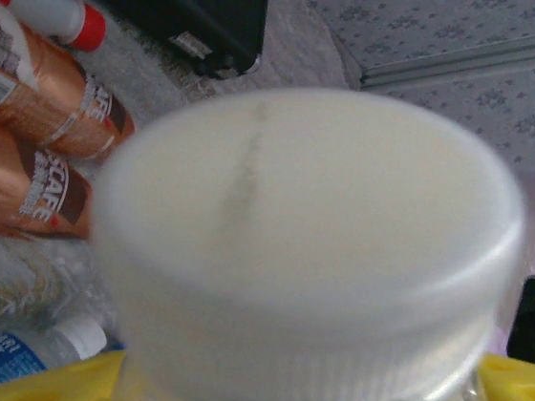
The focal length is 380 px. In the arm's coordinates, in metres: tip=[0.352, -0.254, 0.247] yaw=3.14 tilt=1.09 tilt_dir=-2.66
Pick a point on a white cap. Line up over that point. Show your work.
White cap: at (308, 240)
Spot straight below the gripper: (288, 370)
Error right in the picture ~ -0.021 m (as if seen from straight overhead; perspective puts the point's pixel right of the landing spot)
Error up in the picture ~ 0.034 m
Picture right, in the arm's axes = (cos(yaw), sin(yaw)) = (cos(3.14), sin(3.14)) = (-1.000, 0.002)
Picture up, in the arm's axes = (-sin(yaw), cos(yaw)) = (-0.002, -1.000)
Move = error right * picture right + error up * picture up = -0.021 * (-1.000, 0.002) + 0.034 * (-0.002, -1.000) = (0.021, -0.034) m
Goal = tip + move = (0.352, -0.254) + (0.021, -0.034) = (0.373, -0.288) m
Distance to move = sqrt(0.021**2 + (-0.034)**2) = 0.040 m
Lined up already (within 0.02 m)? 0.040 >= 0.02, so no
